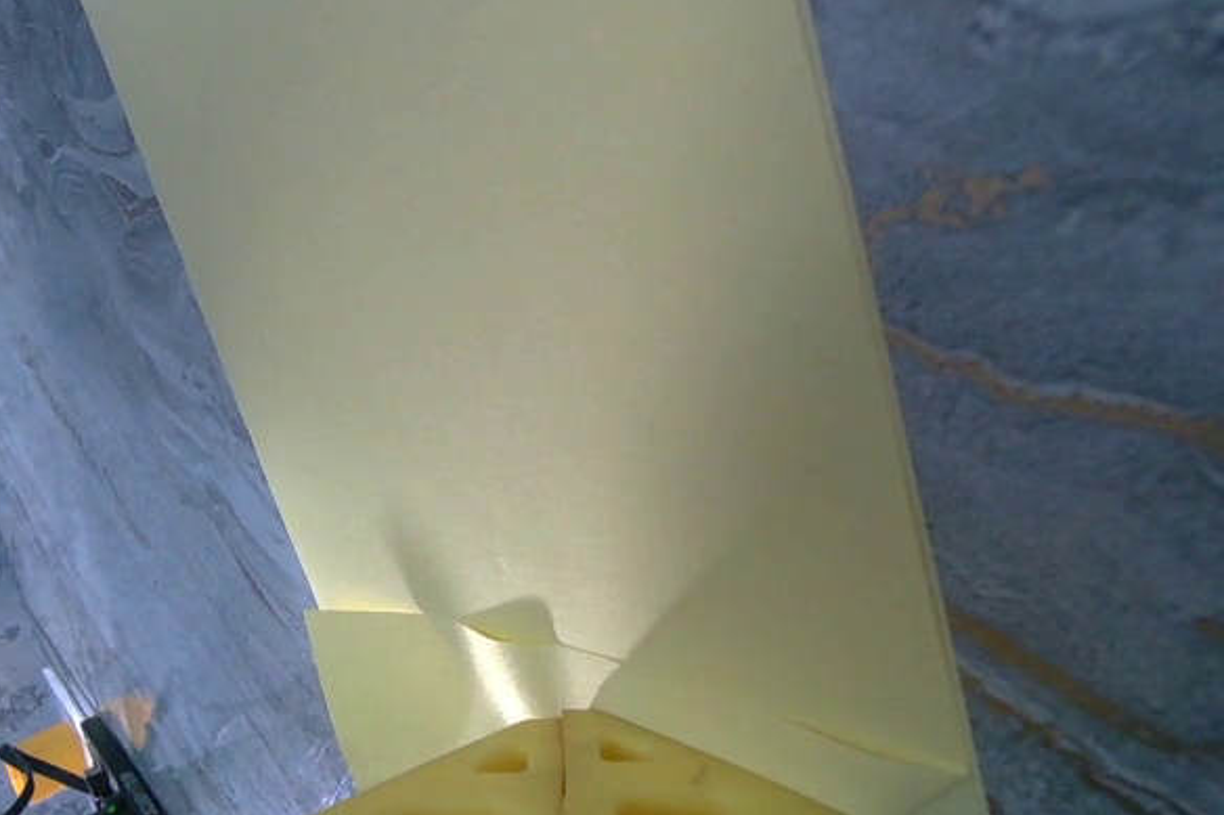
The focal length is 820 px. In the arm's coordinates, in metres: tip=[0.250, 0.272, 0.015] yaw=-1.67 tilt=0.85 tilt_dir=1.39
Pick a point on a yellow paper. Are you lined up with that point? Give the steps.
Yellow paper: pixel (508, 204)
Going straight down, the gripper lands at: (578, 748)
Offset right in the picture ≈ -0.005 m
Offset up in the picture ≈ 0.060 m
Picture right, in the arm's axes = (cos(yaw), sin(yaw)) = (cos(-1.67), sin(-1.67)) = (-0.099, -0.995)
Picture up, in the arm's axes = (-sin(yaw), cos(yaw)) = (0.995, -0.099)
Move = offset right × picture right + offset up × picture up = -0.005 × (-0.099, -0.995) + 0.060 × (0.995, -0.099) = (0.060, -0.001) m
Target = tip + move = (0.250, 0.272) + (0.060, -0.001) = (0.310, 0.271) m
Distance to move = √(0.060² + (-0.001)²) = 0.060 m
Lined up (within 0.02 m)? 0.060 ≥ 0.02, so no
